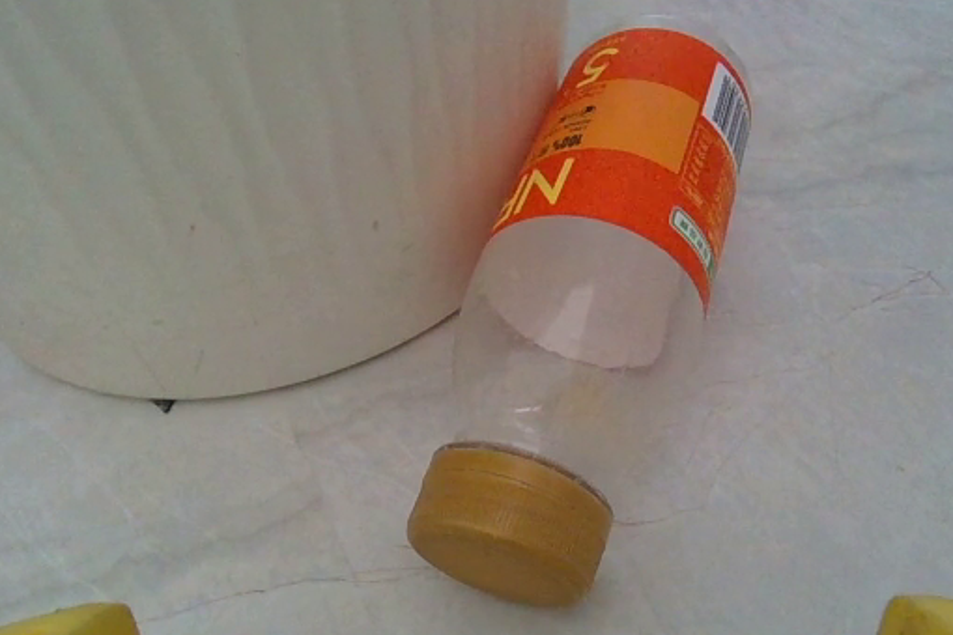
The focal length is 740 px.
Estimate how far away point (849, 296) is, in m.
0.217
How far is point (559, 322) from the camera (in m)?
0.159
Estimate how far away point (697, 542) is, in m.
0.172
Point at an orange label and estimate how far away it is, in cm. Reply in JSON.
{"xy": [640, 144], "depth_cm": 17.3}
